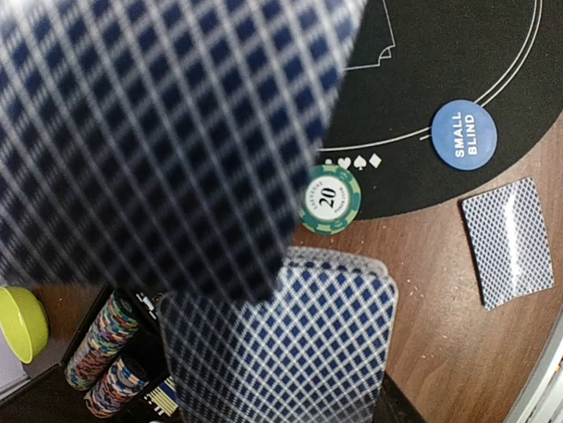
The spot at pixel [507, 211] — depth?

7.1 inches

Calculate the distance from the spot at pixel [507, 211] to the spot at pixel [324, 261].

7.3 inches

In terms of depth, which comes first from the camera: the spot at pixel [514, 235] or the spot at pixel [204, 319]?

the spot at pixel [204, 319]

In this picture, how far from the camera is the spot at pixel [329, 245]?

8.7 inches

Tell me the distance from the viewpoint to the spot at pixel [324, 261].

2.8 inches

